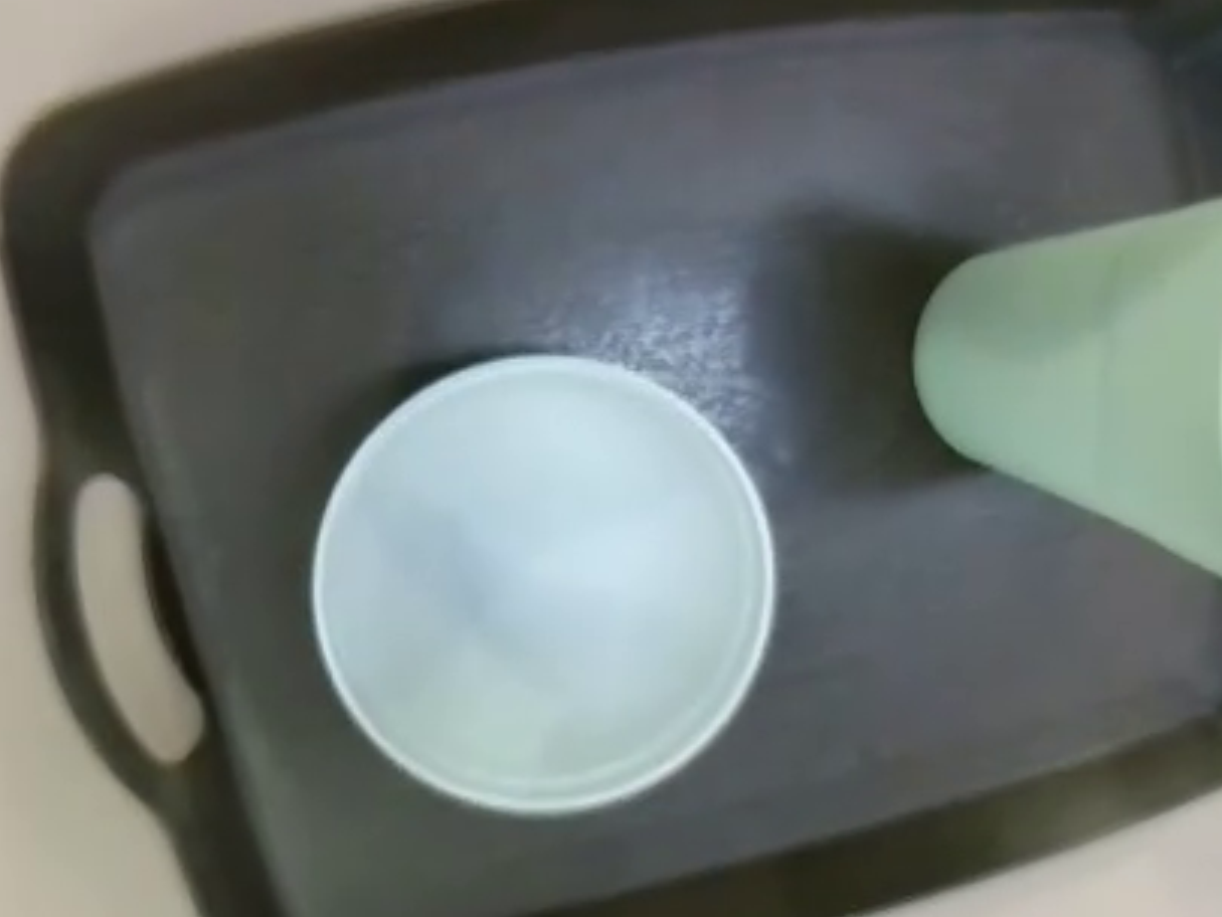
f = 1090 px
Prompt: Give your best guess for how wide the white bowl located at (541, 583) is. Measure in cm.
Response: 12.5

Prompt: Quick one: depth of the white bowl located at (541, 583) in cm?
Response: 30.3

